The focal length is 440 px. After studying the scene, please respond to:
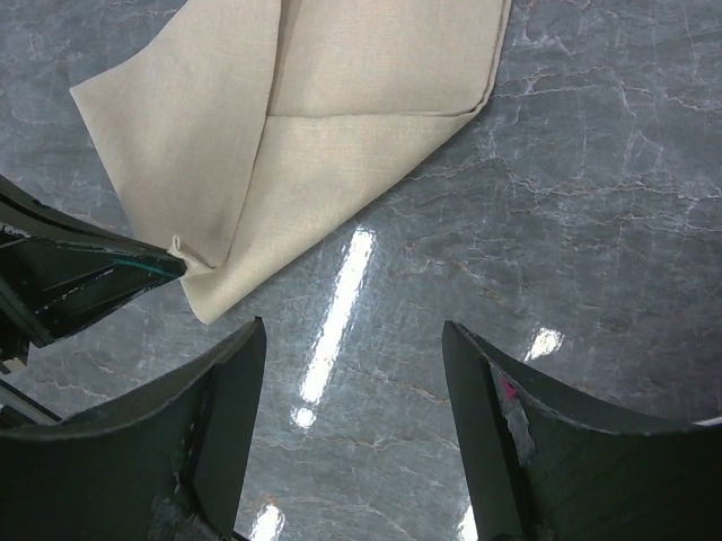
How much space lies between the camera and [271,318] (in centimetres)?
32.9

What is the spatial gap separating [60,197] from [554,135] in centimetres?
41.0

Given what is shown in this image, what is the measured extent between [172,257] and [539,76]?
25.3cm

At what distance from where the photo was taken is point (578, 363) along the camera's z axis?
0.870 ft

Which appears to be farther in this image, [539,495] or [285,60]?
[285,60]

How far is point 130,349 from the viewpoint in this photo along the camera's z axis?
0.371 meters

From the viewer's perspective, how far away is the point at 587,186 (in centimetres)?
26.3

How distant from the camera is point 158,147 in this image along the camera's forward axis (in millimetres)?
356

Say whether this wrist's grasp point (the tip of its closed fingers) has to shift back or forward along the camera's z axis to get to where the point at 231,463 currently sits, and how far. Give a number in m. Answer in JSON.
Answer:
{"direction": "back", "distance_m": 0.039}

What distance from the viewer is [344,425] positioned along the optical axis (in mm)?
312

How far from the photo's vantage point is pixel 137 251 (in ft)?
0.841

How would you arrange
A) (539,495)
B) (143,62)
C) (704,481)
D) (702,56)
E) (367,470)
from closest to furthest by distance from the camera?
(704,481), (539,495), (702,56), (367,470), (143,62)

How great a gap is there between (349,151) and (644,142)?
176 millimetres

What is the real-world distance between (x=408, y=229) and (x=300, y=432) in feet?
0.548

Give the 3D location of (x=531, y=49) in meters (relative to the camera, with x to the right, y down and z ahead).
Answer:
(0.107, -0.138, 0.272)

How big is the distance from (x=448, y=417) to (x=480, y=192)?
0.487ft

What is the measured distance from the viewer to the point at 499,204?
27.9 cm

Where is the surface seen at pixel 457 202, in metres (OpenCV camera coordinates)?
(0.064, -0.045, 0.287)

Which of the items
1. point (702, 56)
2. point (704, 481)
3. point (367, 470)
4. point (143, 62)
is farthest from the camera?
point (143, 62)

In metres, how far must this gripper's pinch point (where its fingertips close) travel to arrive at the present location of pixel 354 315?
0.160

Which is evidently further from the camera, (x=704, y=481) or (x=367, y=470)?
(x=367, y=470)

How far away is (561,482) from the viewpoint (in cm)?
6.4

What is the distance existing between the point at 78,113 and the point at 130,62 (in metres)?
0.070

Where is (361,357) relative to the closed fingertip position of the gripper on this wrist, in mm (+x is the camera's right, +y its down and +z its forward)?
(4, 39, 159)

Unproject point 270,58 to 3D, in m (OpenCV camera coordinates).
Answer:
(-0.066, -0.158, 0.325)

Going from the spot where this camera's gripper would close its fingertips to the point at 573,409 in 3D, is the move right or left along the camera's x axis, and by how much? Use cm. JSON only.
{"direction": "right", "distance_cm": 3.9}

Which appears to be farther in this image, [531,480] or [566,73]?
[566,73]
